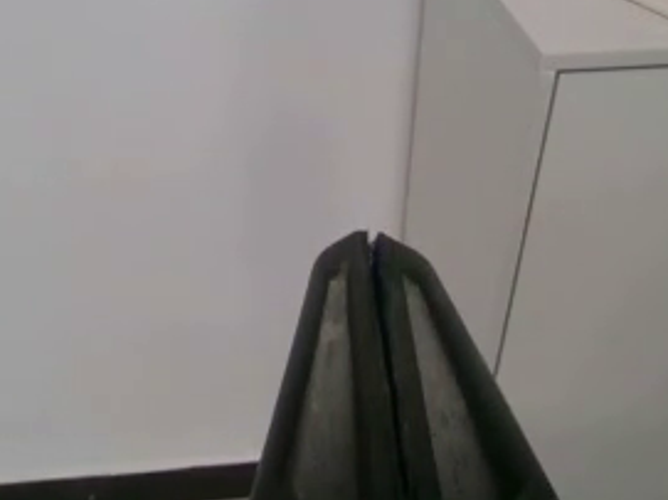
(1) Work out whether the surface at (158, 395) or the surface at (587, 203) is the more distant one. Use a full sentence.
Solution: Given the surface at (158, 395) and the surface at (587, 203), the farther one from the lens is the surface at (158, 395).
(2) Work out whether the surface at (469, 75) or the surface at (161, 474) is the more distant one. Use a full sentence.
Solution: Given the surface at (469, 75) and the surface at (161, 474), the farther one from the lens is the surface at (161, 474).
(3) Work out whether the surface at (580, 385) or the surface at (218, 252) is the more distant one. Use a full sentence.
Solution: Given the surface at (580, 385) and the surface at (218, 252), the farther one from the lens is the surface at (218, 252).
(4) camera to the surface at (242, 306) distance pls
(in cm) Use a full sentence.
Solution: From the lens, the surface at (242, 306) is about 79.7 centimeters away.
